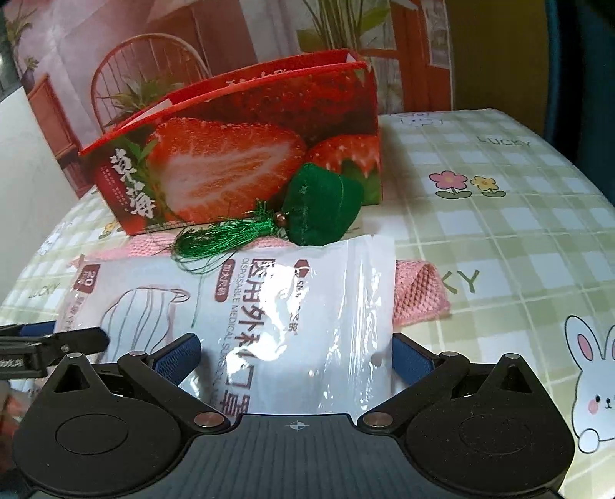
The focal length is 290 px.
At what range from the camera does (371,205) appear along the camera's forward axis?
25.3cm

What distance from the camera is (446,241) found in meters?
0.203

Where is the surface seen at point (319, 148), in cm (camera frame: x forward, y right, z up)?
(21.8, 1.9, 9.7)

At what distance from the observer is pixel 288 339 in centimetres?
14.9

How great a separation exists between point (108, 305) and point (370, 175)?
0.790ft

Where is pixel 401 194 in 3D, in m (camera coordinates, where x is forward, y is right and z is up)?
(0.256, 0.101, 0.071)

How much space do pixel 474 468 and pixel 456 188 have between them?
270mm

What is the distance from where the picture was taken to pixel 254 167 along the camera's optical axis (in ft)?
0.778

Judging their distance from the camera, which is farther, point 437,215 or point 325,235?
point 437,215

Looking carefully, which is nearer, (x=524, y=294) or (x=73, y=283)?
(x=524, y=294)

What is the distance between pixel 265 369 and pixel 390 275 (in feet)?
0.286

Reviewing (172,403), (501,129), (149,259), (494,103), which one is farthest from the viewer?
(494,103)

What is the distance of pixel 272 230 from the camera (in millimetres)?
208

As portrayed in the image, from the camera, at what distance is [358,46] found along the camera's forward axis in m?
0.415

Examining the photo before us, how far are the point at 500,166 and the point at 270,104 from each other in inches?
10.51

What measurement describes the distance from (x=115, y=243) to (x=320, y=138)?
287mm

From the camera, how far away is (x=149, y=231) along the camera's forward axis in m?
0.311

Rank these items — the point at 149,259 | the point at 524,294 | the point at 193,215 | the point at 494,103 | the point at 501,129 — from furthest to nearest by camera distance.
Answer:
the point at 494,103
the point at 501,129
the point at 193,215
the point at 149,259
the point at 524,294

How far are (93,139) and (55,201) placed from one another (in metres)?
0.419

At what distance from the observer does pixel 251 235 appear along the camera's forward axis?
20.4 cm

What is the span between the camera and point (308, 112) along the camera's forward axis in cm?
19.6

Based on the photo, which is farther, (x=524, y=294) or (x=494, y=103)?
(x=494, y=103)

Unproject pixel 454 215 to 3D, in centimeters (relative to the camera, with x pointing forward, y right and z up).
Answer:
(22.0, 13.8, 4.6)
